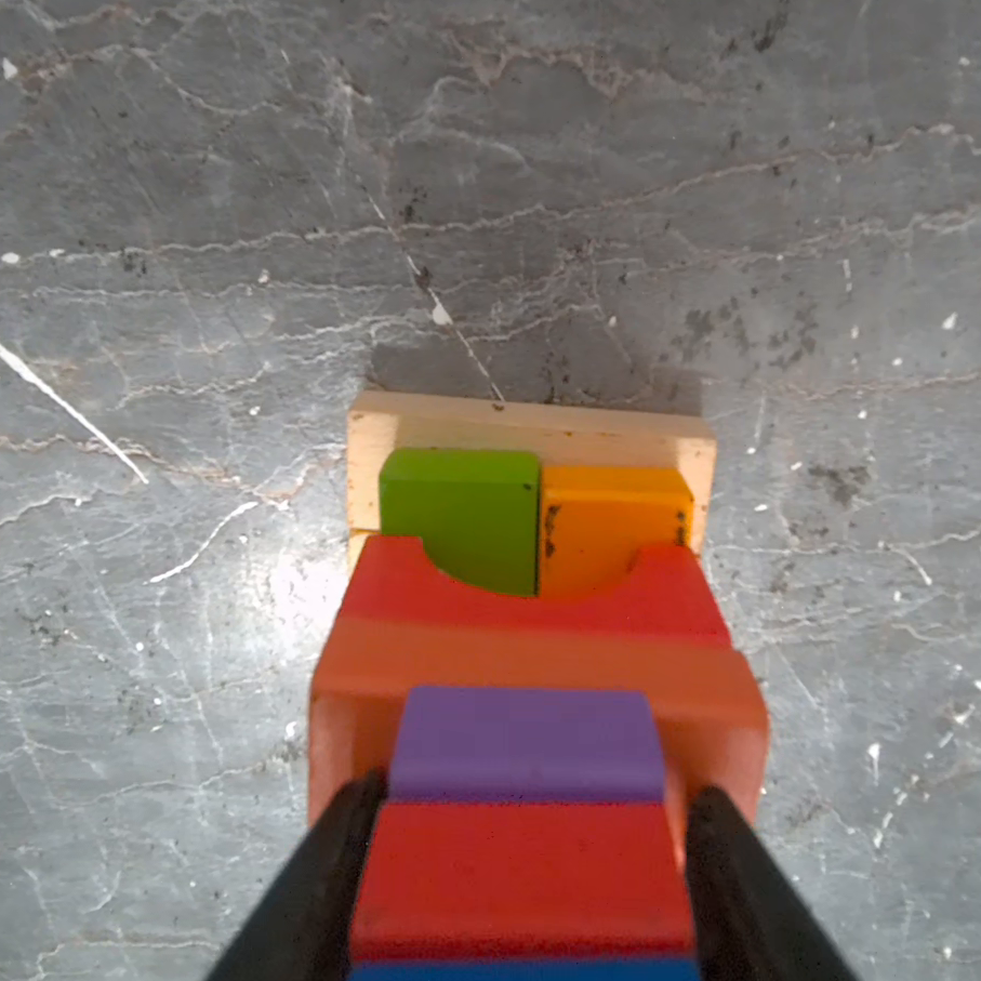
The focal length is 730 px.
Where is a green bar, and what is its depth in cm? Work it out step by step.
Pixel: (460, 499)
Endpoints: (380, 518), (536, 524)
Size in the image = sqrt((536 - 380)^2 + (524 - 518)^2) = 156 px
Physical size ≈ 2.8 cm
Distance from the camera = focal length * physical size / size in the image = 730 * 2.8 / 156 = 13.1 cm
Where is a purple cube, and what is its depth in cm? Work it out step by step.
Pixel: (488, 742)
Endpoints: (396, 742), (661, 749)
Size in the image = sqrt((661 - 396)^2 + (749 - 742)^2) = 265 px
Physical size ≈ 3.0 cm
Distance from the camera = focal length * physical size / size in the image = 730 * 3.0 / 265 = 8.3 cm
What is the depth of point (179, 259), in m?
0.151
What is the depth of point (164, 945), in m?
0.203
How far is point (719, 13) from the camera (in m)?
0.138
